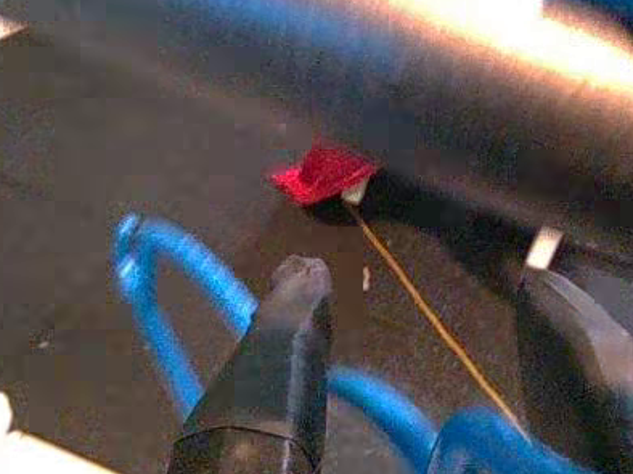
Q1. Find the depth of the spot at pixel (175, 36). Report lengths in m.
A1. 0.081 m

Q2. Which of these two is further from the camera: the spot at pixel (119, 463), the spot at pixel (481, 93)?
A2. the spot at pixel (119, 463)

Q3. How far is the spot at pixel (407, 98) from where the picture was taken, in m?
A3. 0.074 m

